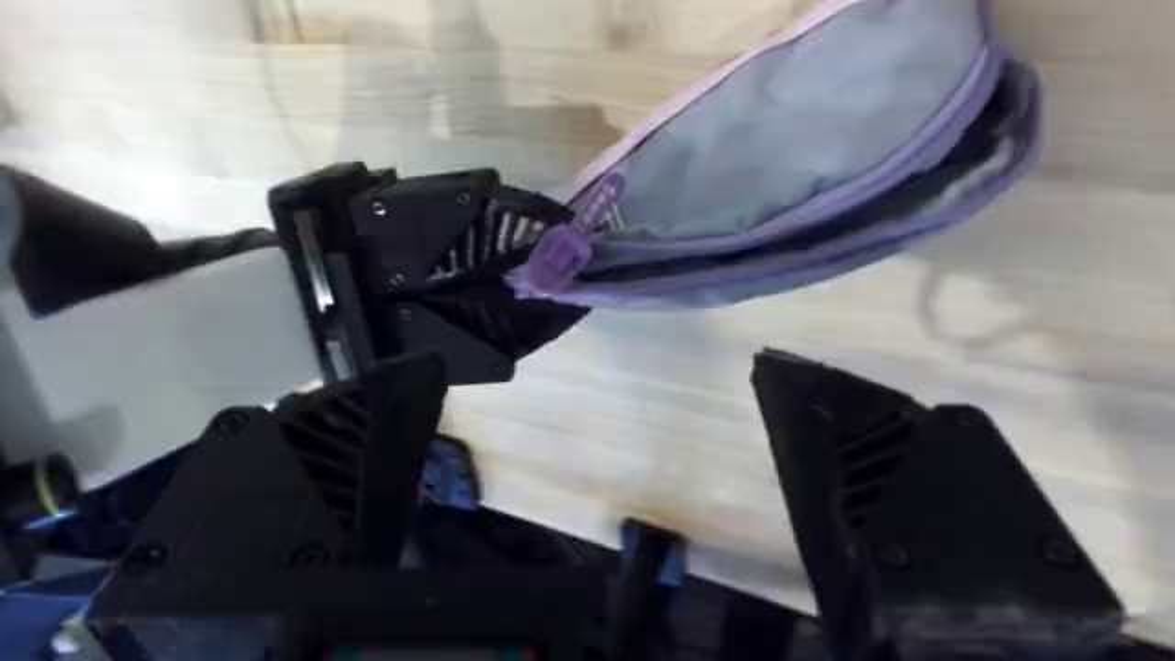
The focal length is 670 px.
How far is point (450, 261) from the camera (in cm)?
27.2
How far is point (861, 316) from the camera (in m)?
0.32
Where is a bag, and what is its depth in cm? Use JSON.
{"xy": [854, 136], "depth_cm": 20.2}
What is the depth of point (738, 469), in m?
0.41
